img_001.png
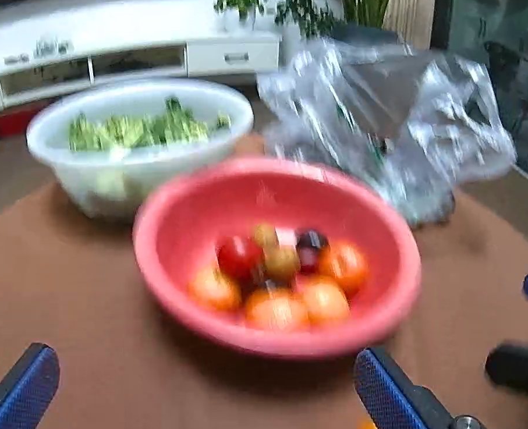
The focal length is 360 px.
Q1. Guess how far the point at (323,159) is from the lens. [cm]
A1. 33.8

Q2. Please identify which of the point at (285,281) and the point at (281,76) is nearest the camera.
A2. point at (285,281)

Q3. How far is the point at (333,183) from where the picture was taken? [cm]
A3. 30.6

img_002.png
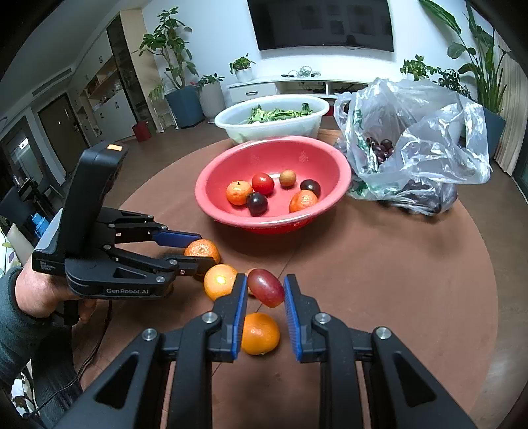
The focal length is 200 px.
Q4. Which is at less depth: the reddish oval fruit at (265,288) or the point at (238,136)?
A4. reddish oval fruit at (265,288)

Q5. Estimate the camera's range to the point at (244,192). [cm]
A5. 27.1

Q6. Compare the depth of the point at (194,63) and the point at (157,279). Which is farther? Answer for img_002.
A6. point at (194,63)

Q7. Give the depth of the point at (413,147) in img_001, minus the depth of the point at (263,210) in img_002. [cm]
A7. 5.2

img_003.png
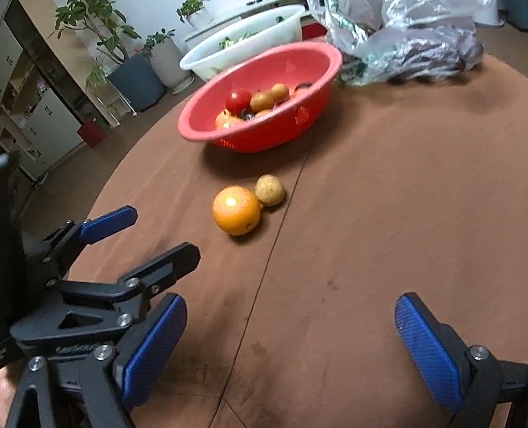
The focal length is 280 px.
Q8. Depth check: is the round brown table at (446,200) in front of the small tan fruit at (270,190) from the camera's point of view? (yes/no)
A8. yes

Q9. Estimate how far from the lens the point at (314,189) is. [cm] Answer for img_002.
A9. 25.8

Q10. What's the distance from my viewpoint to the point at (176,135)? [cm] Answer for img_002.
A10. 215.9

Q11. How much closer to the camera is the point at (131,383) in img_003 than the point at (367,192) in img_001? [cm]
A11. 23.1

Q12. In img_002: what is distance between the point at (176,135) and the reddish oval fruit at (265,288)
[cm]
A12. 261.6

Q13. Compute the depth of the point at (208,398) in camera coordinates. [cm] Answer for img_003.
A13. 15.2

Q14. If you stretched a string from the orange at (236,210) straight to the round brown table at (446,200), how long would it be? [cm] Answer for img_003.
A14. 15.3

